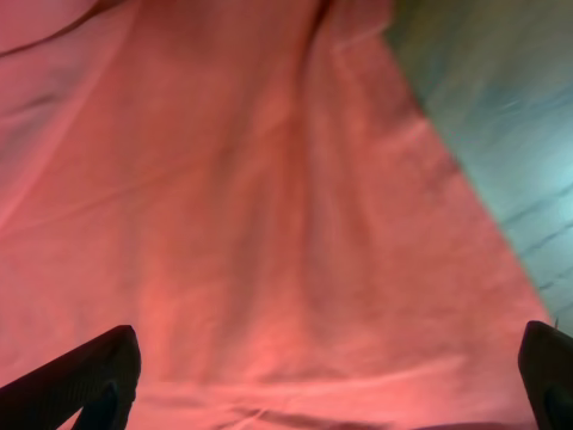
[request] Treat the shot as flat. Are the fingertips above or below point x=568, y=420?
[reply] In the shot, the fingertips are above point x=568, y=420.
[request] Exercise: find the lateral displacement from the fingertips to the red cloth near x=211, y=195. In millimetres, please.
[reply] Looks like 56 mm left.
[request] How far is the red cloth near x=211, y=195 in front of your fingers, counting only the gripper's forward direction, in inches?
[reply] Looks like 4.0 in.
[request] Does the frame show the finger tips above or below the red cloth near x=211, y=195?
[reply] In the frame, the finger tips are below the red cloth near x=211, y=195.
